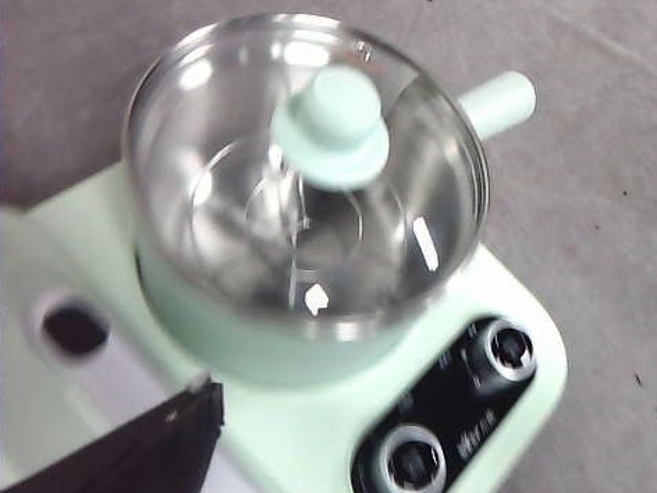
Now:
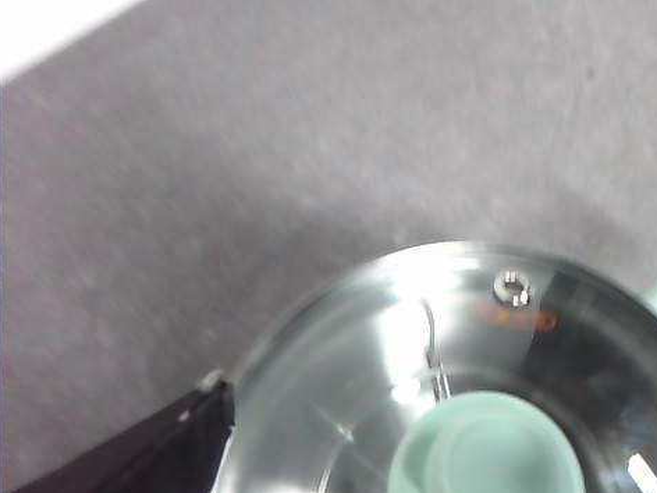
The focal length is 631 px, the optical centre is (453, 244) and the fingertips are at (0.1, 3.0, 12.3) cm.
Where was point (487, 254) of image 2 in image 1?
[347, 32]
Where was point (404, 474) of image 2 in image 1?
[285, 113]
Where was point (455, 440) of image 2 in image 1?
[323, 81]
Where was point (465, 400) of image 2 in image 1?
[329, 71]
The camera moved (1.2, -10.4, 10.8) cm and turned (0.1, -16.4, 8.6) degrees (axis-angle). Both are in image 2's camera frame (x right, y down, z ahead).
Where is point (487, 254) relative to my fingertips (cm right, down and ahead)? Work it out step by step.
Same point in image 1: (347, 32)
Lens distortion: small
Corrected for the turn = (347, 32) rotated by (-0.1, 16.4, -8.6) degrees = (498, 41)
Disparity in y = 41 − 254 = -213 px
Pixels from centre = 41 − 244 = -203 px
Depth = (focal length × move down − pixels from centre × move ahead) ÷ disparity = (631 × (-10.4) − (-203) × 10.8) ÷ (-213) = (-6562.4 − (-2192.4)) ÷ (-213) = -4370 ÷ (-213) = 20.5 cm
Right of the camera = (x − centre x) × depth ÷ focal length = (487 − 453) × 20.5 ÷ 631 = 1.1 cm
Down from the camera = (y − centre y) × depth ÷ focal length = (254 − 244) × 20.5 ÷ 631 = 0.3 cm
From the fingertips = (right, down, depth) − fingertips = (1.1, 0.3, 20.5) − (0.1, 3.0, 12.3) = (1.0, -2.7, 8.2) cm
Between the fingers? no
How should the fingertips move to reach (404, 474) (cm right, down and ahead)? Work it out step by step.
Same point in image 1: (285, 113)
Lens distortion: small
Corrected for the turn = (285, 113) rotated by (-0.1, 16.4, -8.6) degrees = (452, 131)
Disparity in y = 131 − 474 = -343 px
Pixels from centre = 131 − 244 = -113 px
Depth = (focal length × move down − pixels from centre × move ahead) ÷ disparity = (631 × (-10.4) − (-113) × 10.8) ÷ (-343) = (-6562.4 − (-1220.4)) ÷ (-343) = -5342 ÷ (-343) = 15.6 cm
Right of the camera = (x − centre x) × depth ÷ focal length = (404 − 453) × 15.6 ÷ 631 = -1.2 cm
Down from the camera = (y − centre y) × depth ÷ focal length = (474 − 244) × 15.6 ÷ 631 = 5.7 cm
From the fingertips = (right, down, depth) − fingertips = (-1.2, 5.7, 15.6) − (0.1, 3.0, 12.3) = (-1.3, 2.7, 3.3) cm
Between the fingers? no
